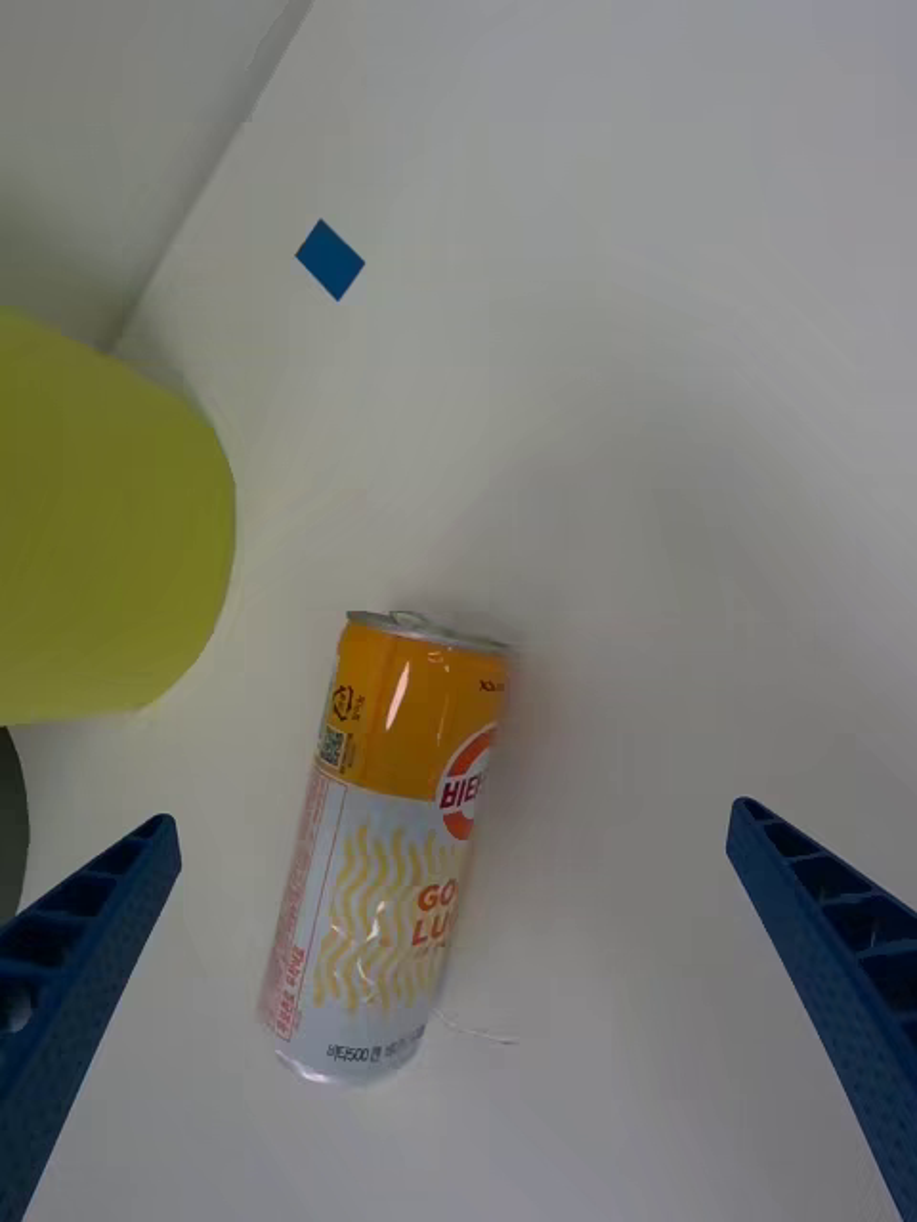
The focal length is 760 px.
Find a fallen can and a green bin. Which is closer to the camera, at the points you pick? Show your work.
Fallen can: at (392, 860), depth ~ 20.8 cm
Green bin: at (96, 535), depth ~ 26.6 cm
Depths: 20.8 < 26.6
Closer: fallen can
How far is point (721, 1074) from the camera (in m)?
0.199
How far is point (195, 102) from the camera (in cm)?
34.0
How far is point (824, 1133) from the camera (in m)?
0.185
